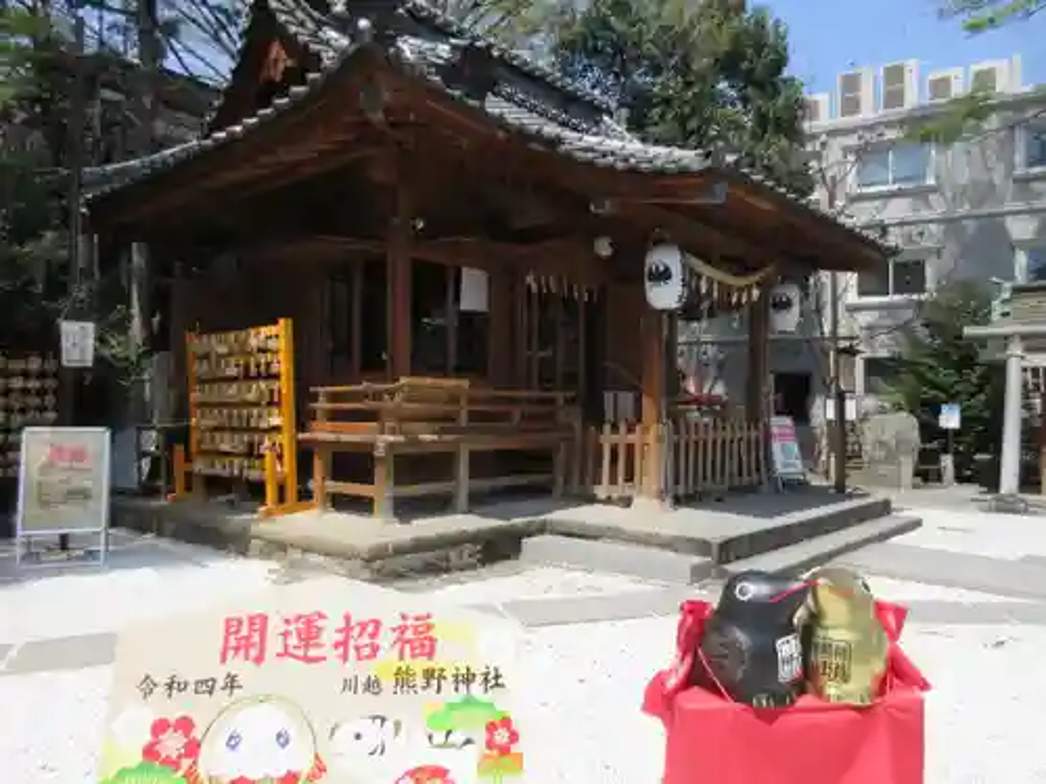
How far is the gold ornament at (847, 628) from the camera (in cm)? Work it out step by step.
Edge pixels: (847, 568), (849, 705)
Real size ≈ 37.5 cm
Apparent size = sqrt((849 - 847)^2 + (705 - 568)^2) = 137 px
Focal length ≈ 900 px
Depth = focal length * real size / apparent size = 900 * 37.5 / 137 = 246.4 cm
